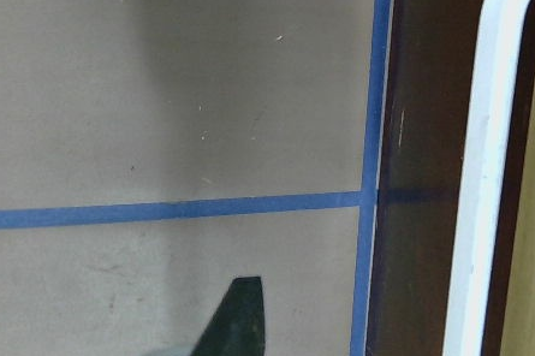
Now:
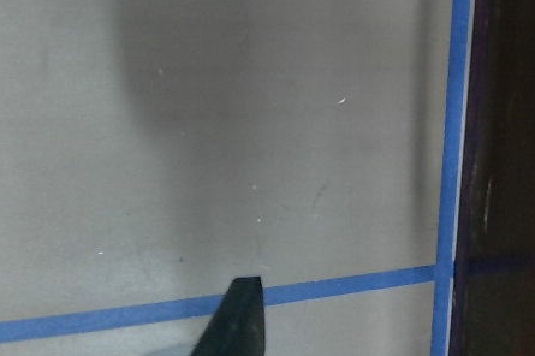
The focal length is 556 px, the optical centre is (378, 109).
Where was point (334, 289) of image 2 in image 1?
[270, 205]
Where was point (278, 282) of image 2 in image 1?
[219, 195]
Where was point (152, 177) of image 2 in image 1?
[110, 92]
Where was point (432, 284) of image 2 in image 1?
[357, 209]
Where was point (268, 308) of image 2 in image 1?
[210, 218]
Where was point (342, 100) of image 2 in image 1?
[279, 37]
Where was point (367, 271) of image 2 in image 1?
[299, 191]
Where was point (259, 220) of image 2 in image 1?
[203, 138]
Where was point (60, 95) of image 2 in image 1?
[33, 14]
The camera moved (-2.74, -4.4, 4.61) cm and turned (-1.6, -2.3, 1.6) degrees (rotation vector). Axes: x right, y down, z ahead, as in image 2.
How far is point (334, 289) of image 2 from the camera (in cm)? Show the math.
In image 1: (270, 205)
Lens distortion: small
Without the rotation = (270, 205) rotated by (1.6, 2.3, -1.6) degrees = (296, 191)
Shift in y = 191 − 289 = -98 px
Pixels from centre = 191 − 109 = 82 px
Depth = (focal length × move down − pixels from centre × move ahead) ÷ shift = (556 × (-4.4) − 82 × 4.61) ÷ (-98) = (-2446.4 − 378.02) ÷ (-98) = -2824.42 ÷ (-98) = 28.8 cm
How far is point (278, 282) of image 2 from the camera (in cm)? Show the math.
In image 1: (219, 195)
Lens distortion: small
Without the rotation = (219, 195) rotated by (1.6, 2.3, -1.6) degrees = (246, 182)
Shift in y = 182 − 282 = -100 px
Pixels from centre = 182 − 109 = 73 px
Depth = (focal length × move down − pixels from centre × move ahead) ÷ shift = (556 × (-4.4) − 73 × 4.61) ÷ (-100) = (-2446.4 − 336.53) ÷ (-100) = -2782.93 ÷ (-100) = 27.8 cm
